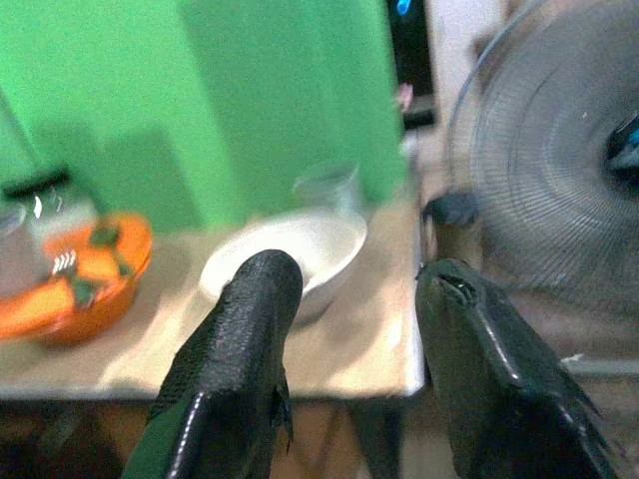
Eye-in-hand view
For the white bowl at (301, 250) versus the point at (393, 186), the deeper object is the point at (393, 186).
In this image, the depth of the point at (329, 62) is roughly 484 millimeters.
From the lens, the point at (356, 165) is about 538 millimeters away.
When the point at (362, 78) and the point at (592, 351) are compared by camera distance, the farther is the point at (592, 351).
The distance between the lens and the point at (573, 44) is 473 millimeters.
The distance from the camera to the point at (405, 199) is 554 millimeters.
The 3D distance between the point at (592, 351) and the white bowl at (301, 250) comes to 438 millimeters.
